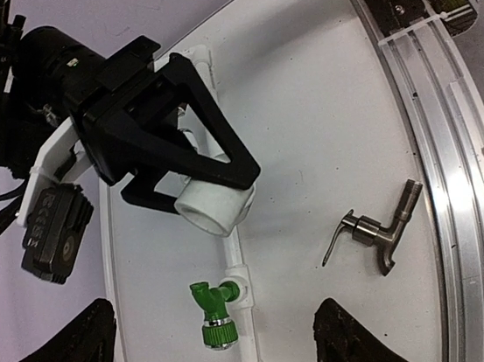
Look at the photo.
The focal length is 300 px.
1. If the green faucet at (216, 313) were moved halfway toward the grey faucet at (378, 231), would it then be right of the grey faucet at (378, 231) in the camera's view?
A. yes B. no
B
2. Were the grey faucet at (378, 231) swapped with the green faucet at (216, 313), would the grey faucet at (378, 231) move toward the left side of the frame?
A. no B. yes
B
